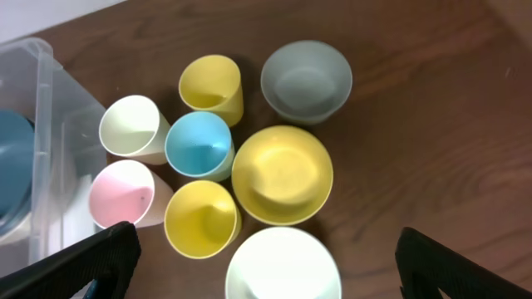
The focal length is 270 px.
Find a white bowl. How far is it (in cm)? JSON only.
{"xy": [283, 268], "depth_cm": 32.3}
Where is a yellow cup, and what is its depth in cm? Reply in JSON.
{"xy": [209, 81], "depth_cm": 37.0}
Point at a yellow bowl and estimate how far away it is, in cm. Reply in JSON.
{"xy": [283, 164], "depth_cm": 36.6}
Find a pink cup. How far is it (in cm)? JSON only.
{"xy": [131, 194], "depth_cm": 35.0}
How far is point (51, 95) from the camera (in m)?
0.293
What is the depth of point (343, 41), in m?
0.424
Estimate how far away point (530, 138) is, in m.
0.346
